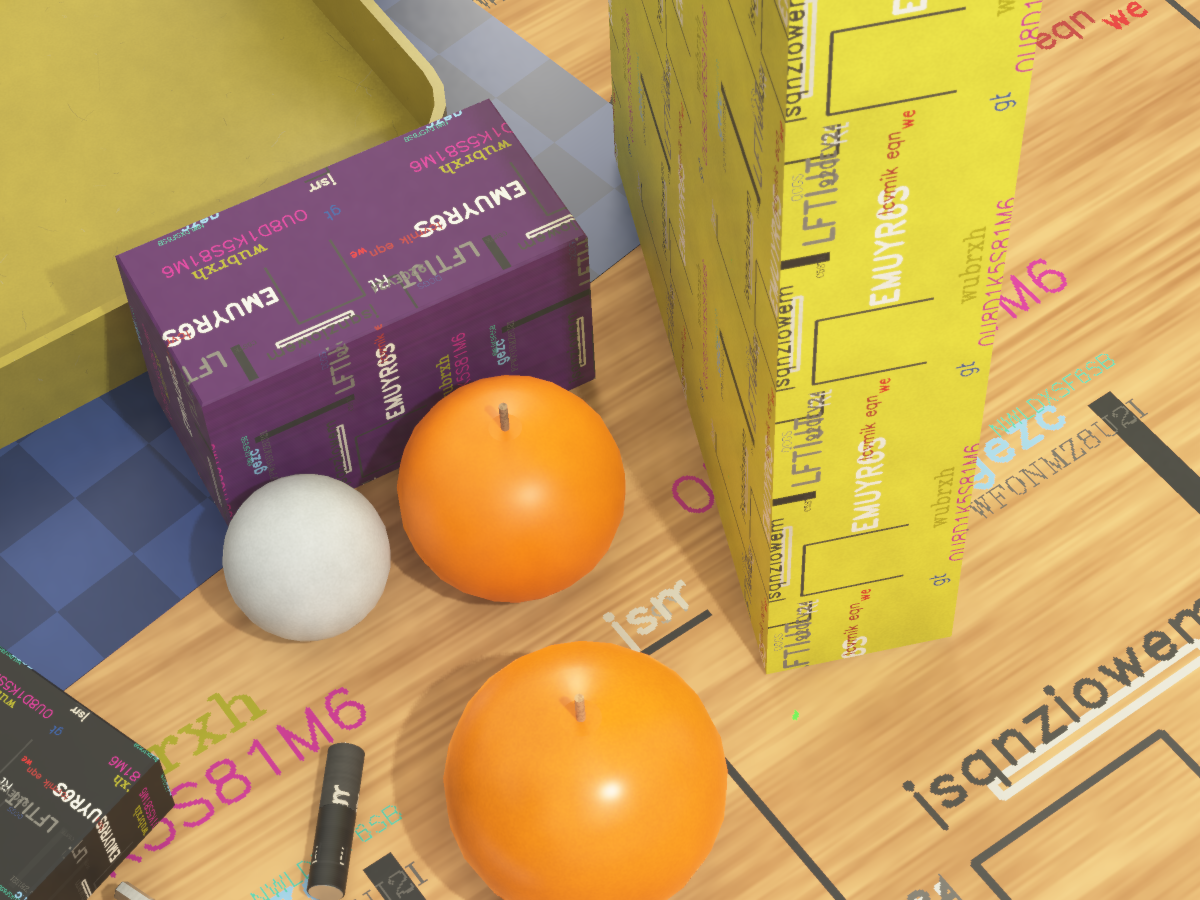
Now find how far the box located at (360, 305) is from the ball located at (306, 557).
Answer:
74 millimetres
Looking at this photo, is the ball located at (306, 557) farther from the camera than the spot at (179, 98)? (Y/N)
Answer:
N
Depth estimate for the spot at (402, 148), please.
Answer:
800 millimetres
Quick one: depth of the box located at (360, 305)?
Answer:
766 millimetres
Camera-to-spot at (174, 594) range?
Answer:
795 millimetres
